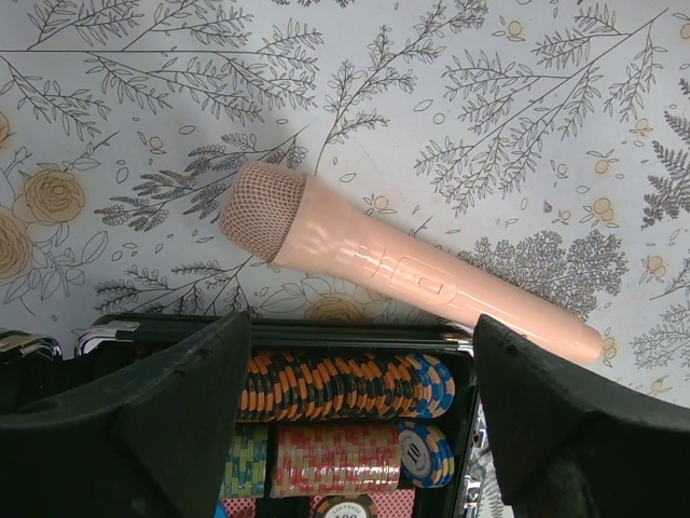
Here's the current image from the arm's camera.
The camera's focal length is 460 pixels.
Ranking the spot at pixel (277, 248) and the spot at pixel (160, 210) by depth, the farther comes out as the spot at pixel (160, 210).
From the viewpoint of this photo, the spot at pixel (104, 288) is 25.0 cm away.
The spot at pixel (657, 271) appears at a camera distance of 29.6 cm.
